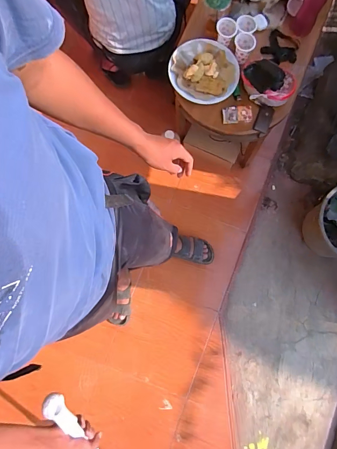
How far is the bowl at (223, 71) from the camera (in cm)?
116.3
